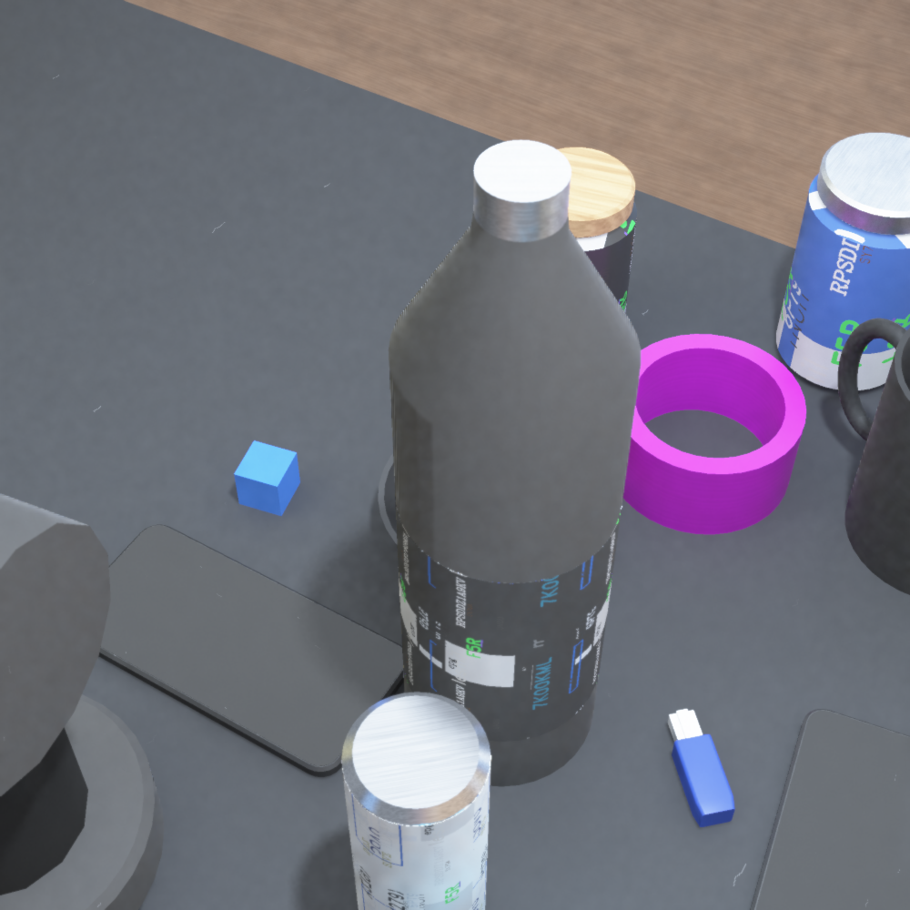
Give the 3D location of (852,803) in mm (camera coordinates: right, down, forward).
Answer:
(174, 153, 653)

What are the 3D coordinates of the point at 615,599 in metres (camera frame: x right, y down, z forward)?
(0.079, 0.071, 0.734)

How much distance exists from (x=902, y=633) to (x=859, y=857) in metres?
0.128

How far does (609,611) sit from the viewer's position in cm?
72.9

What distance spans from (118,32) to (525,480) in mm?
678

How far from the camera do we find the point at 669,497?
74.5 centimetres

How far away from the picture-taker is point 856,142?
30.04 inches

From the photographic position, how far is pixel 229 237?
2.980 ft

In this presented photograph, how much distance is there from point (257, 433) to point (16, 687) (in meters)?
0.326

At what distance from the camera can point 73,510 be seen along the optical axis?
0.770 m

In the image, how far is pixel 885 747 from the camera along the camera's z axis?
2.202ft

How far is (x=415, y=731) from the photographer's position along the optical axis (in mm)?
533

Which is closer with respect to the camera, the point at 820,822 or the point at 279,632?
the point at 820,822

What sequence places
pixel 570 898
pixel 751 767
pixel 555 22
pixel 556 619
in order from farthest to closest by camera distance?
pixel 555 22, pixel 751 767, pixel 570 898, pixel 556 619

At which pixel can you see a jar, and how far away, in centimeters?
(850, 259), 75.2 centimeters

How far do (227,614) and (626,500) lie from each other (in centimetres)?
21.3

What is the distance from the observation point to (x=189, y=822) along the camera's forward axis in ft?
2.153

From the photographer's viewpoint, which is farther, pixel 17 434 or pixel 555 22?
pixel 555 22
